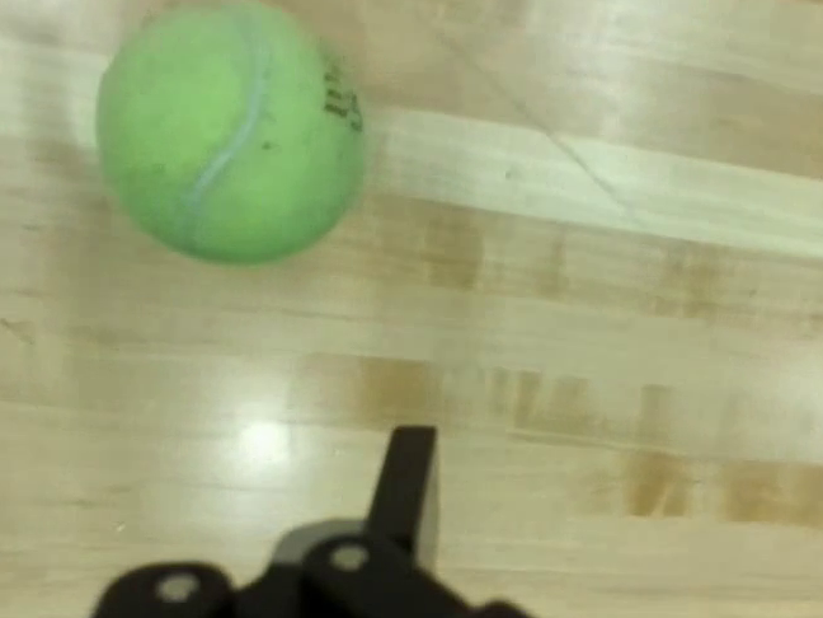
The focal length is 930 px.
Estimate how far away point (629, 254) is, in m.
0.307
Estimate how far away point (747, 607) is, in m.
0.381
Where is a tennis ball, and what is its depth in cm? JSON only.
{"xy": [229, 116], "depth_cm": 20.7}
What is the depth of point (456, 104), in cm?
27.7
